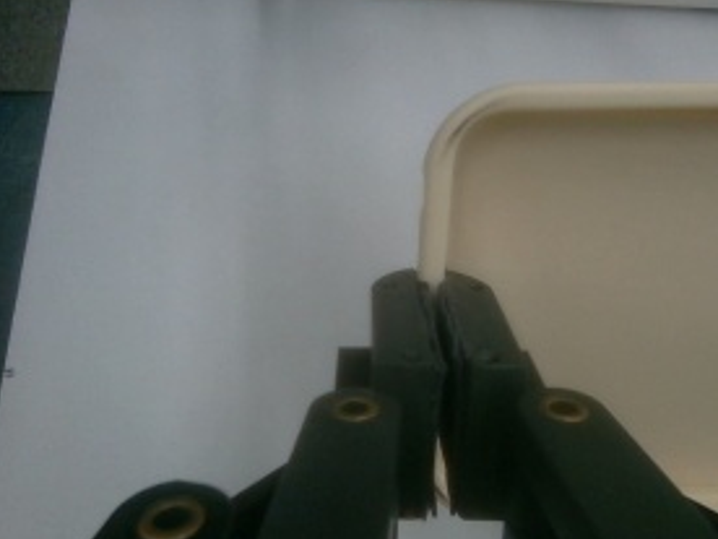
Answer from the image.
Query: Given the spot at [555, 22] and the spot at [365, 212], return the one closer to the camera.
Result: The spot at [365, 212] is closer to the camera.
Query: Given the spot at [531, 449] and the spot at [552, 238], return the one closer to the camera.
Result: The spot at [531, 449] is closer to the camera.
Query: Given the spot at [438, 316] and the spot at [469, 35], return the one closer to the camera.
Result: The spot at [438, 316] is closer to the camera.
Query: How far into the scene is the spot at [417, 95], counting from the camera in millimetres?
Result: Approximately 252 millimeters.
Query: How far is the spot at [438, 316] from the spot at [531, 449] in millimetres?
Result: Approximately 31 millimeters.
